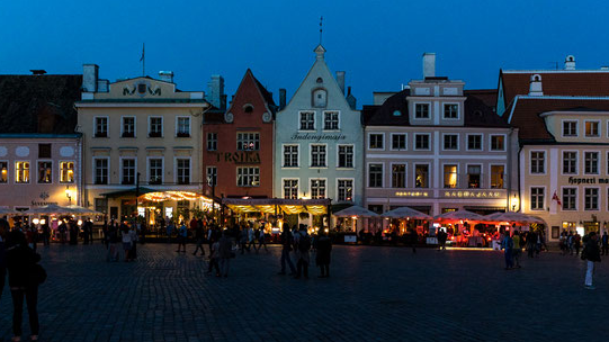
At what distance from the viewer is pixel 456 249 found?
4496cm

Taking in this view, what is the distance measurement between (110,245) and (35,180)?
1165 inches

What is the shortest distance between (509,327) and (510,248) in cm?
1531

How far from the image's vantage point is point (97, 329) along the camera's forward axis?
1204 cm

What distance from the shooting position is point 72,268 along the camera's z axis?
25.1 m

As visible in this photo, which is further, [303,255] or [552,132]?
[552,132]

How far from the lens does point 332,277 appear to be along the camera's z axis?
2250cm

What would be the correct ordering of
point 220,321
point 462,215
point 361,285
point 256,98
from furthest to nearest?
point 256,98
point 462,215
point 361,285
point 220,321

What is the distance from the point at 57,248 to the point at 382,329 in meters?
30.1

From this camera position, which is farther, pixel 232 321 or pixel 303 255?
pixel 303 255

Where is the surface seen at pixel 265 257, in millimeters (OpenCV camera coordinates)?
(-1671, 3653, 33279)

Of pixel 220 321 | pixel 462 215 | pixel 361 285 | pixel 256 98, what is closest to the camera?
pixel 220 321

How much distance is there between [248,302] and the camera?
52.3 ft

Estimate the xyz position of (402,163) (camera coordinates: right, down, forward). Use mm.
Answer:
(6762, -505, 54058)

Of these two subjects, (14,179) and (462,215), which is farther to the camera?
(14,179)

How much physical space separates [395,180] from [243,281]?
34.4m

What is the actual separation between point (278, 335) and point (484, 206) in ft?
144

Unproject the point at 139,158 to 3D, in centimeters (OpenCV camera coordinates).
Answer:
(-1173, -92, 5568)

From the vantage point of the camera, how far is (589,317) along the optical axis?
1408 cm

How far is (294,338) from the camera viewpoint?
1135 centimetres

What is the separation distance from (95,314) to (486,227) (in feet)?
138

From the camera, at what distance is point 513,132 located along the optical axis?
54.1 meters

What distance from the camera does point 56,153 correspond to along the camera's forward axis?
55.8 m
